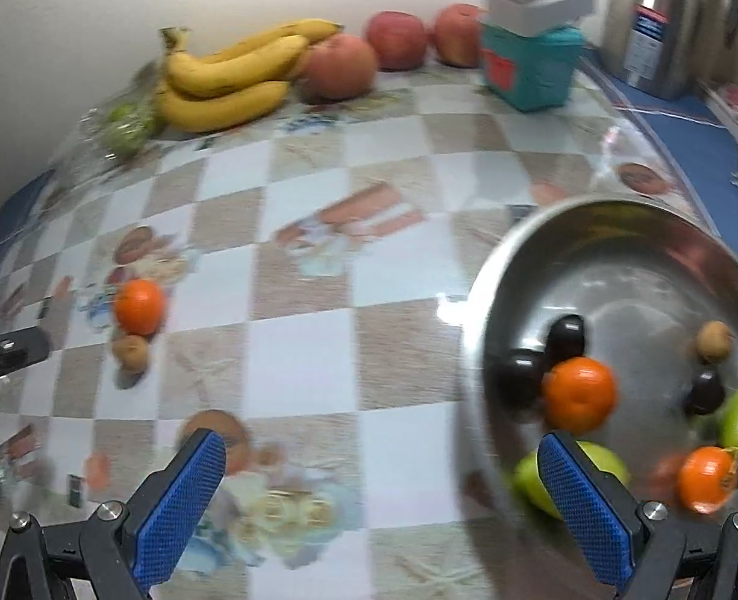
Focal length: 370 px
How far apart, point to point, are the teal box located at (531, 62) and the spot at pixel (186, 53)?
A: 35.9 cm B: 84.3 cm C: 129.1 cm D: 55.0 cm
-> A
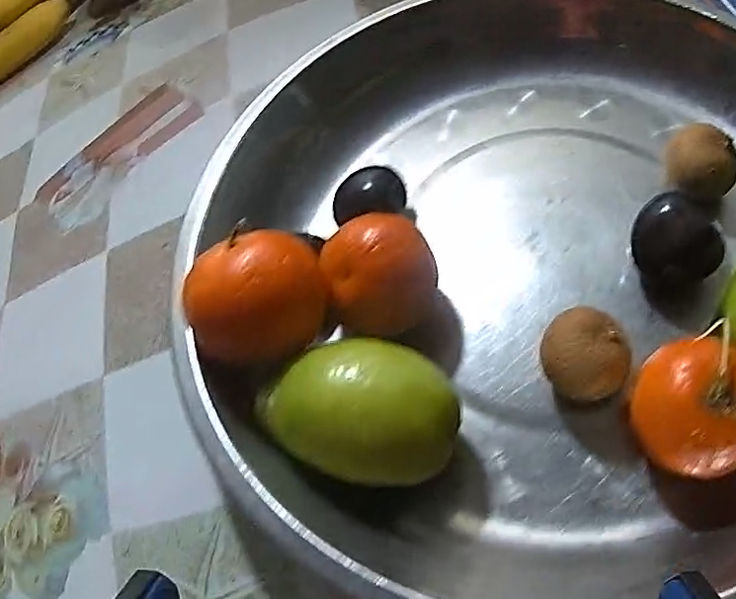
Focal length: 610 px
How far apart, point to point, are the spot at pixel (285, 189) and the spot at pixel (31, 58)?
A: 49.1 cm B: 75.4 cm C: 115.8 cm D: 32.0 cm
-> D
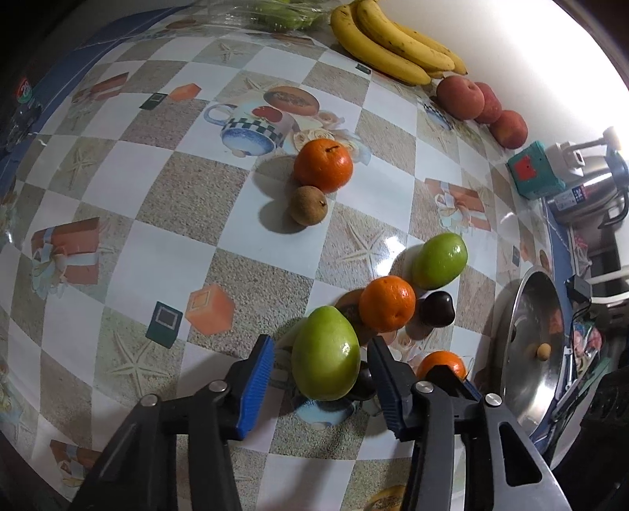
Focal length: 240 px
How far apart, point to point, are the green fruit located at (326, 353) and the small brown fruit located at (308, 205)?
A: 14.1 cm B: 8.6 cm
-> B
